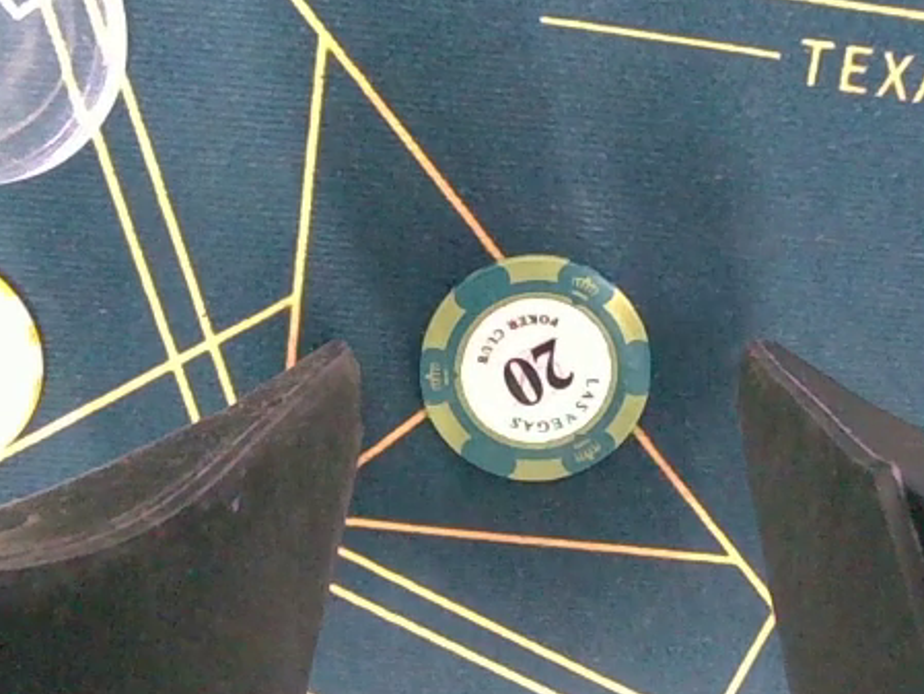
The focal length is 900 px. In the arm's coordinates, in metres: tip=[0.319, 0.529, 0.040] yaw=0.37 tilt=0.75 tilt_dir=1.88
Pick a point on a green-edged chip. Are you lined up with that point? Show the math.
Green-edged chip: pixel (531, 347)
Where the gripper would land if lowered straight down: (547, 348)
Error right in the image ≈ -0.003 m
Error up in the image ≈ 0.000 m
Image right, in the arm's axes = (cos(yaw), sin(yaw)) = (cos(0.37), sin(0.37)) = (0.932, 0.362)
Image up, in the arm's axes = (-sin(yaw), cos(yaw)) = (-0.362, 0.932)
Move = error right * image right + error up * image up = -0.003 * (0.932, 0.362) + 0.000 * (-0.362, 0.932) = (-0.003, -0.001) m
Goal = tip + move = (0.319, 0.529) + (-0.003, -0.001) = (0.316, 0.528) m
Distance to move = sqrt((-0.003)^2 + (-0.001)^2) = 0.003 m
Lined up (within 0.02 m)? 0.003 < 0.02, so yes
